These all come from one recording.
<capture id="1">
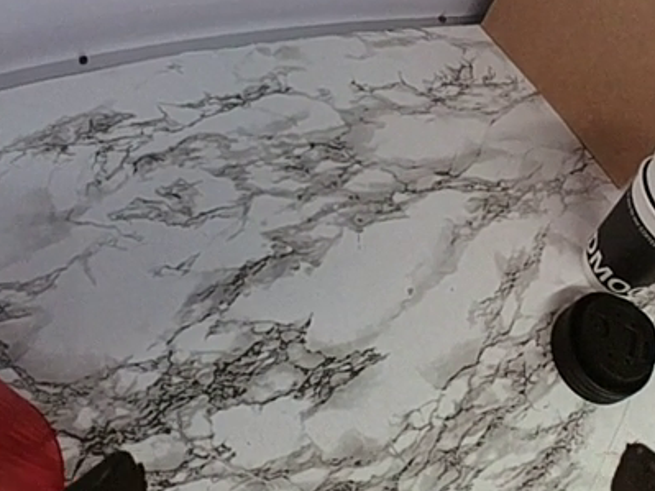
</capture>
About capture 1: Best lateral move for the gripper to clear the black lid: left.
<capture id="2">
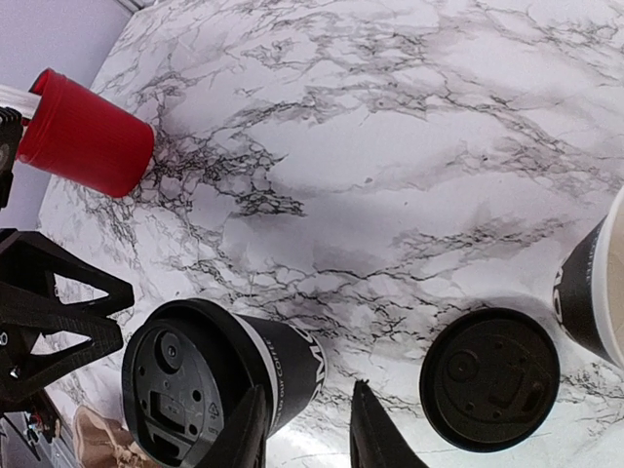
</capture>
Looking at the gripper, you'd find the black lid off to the right in this shot.
